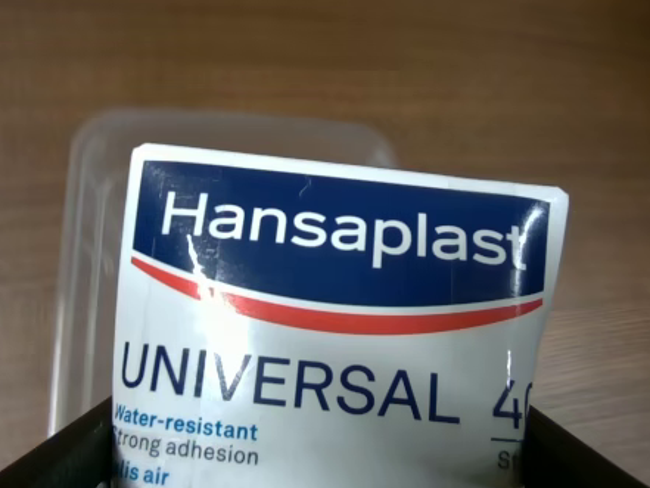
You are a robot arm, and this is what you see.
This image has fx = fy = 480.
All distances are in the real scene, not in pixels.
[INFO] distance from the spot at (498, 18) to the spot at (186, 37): 26.6 centimeters
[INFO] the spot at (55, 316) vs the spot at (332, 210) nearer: the spot at (332, 210)
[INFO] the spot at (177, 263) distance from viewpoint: 7.5 centimeters
